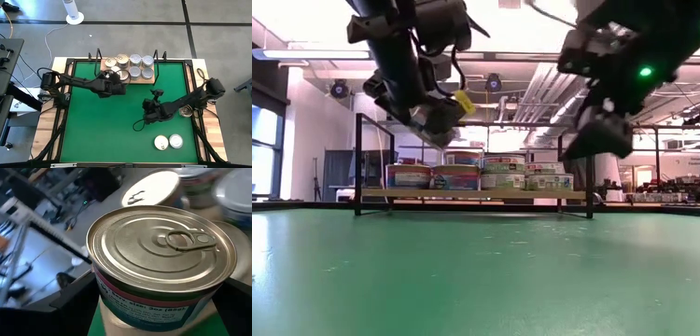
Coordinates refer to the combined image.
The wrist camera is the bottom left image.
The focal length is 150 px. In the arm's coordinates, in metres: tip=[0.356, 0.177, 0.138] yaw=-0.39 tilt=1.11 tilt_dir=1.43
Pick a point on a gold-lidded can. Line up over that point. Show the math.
Gold-lidded can: at (162, 256)
Where the gripper would land: (155, 279)
Offset right in the image ≈ 0.016 m
Offset up in the image ≈ -0.005 m (measured in the arm's xy plane; from this camera angle, the point appears above the landing spot)
Image right, in the arm's axes = (cos(yaw), sin(yaw)) = (cos(-0.39), sin(-0.39)) = (0.925, -0.380)
Image up, in the arm's axes = (-sin(yaw), cos(yaw)) = (0.380, 0.925)
Move = offset right * image right + offset up * image up = 0.016 * (0.925, -0.380) + (-0.005) * (0.380, 0.925) = (0.013, -0.011) m
Goal = tip + move = (0.356, 0.177) + (0.013, -0.011) = (0.369, 0.166) m
Distance to move = sqrt(0.013^2 + (-0.011)^2) = 0.017 m
Already lined up (within 0.02 m)? 0.017 < 0.02, so yes
